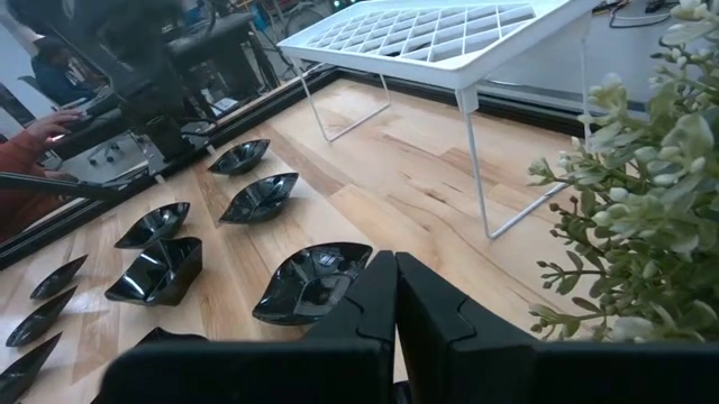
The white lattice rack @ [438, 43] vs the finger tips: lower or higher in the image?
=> Higher.
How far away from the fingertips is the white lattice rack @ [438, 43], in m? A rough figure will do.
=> 0.23 m.
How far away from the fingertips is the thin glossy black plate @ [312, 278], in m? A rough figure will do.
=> 0.21 m.
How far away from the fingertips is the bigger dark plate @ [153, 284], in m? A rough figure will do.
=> 0.39 m.
